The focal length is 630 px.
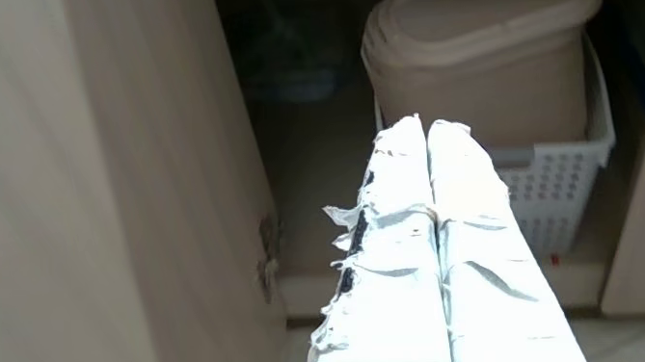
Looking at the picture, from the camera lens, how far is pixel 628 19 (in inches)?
30.26

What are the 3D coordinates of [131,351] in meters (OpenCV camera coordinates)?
(-0.131, 0.118, 0.444)

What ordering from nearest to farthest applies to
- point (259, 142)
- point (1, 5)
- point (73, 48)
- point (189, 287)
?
1. point (1, 5)
2. point (73, 48)
3. point (189, 287)
4. point (259, 142)

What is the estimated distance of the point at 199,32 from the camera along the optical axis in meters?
0.561

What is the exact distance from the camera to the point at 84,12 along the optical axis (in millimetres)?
386

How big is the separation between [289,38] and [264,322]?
0.596 m

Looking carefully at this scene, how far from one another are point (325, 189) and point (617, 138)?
1.352 ft

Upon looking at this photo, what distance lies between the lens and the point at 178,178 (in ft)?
1.679

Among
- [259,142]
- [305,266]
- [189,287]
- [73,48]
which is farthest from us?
[259,142]

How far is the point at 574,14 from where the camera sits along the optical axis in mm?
607

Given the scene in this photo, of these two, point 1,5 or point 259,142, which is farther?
point 259,142

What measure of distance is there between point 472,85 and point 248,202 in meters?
0.268

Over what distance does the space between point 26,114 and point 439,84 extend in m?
0.407

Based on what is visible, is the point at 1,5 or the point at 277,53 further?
the point at 277,53

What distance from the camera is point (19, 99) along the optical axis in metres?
0.336

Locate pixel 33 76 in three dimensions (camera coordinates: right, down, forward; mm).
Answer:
(-152, -56, 344)

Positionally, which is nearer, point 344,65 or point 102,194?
point 102,194

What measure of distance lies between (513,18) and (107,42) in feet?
1.288

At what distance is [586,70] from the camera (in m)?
0.726

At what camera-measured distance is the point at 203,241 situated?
559 mm

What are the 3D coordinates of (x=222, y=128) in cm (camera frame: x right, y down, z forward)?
(-9.5, -5.1, 61.3)

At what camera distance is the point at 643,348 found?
0.765m

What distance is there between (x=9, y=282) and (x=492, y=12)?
49.6 cm
